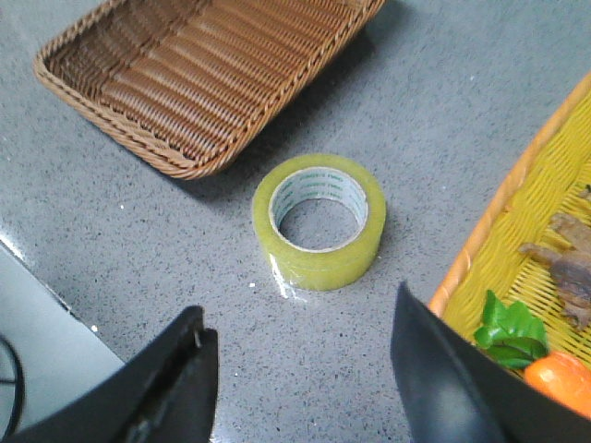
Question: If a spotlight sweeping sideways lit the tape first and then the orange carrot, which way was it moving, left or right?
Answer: right

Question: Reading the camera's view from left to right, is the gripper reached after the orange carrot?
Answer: no

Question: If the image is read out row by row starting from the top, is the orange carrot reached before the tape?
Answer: no

